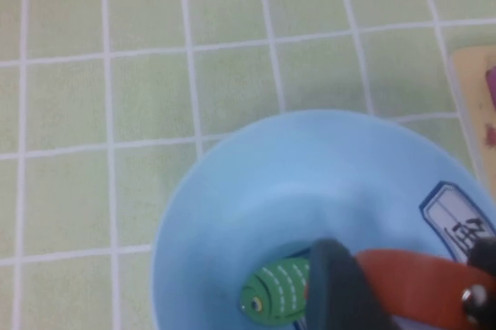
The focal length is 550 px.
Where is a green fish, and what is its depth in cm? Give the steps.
Pixel: (277, 290)
Opposite edges: (270, 325), (276, 261)
Span in the image = sqrt((276 - 270)^2 + (325 - 261)^2) = 64 px
Actual span: about 2.4 cm
Depth = focal length * actual span / span in the image = 550 * 2.4 / 64 = 20.6 cm
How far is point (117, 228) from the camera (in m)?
0.234
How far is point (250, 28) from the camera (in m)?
0.272
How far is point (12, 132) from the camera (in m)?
0.253
